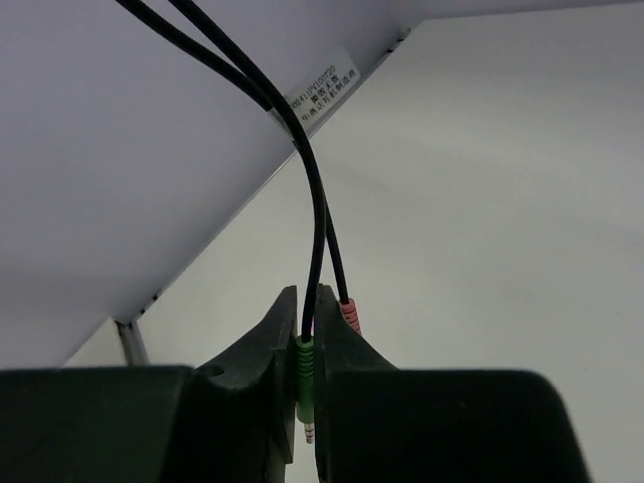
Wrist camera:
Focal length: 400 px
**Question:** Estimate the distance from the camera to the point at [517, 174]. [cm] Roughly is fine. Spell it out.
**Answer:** Thirty-eight centimetres.

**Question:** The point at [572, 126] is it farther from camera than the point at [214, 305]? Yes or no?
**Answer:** No.

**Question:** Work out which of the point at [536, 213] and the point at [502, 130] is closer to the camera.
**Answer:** The point at [536, 213].

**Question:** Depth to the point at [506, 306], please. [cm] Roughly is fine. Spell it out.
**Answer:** Thirty-one centimetres.

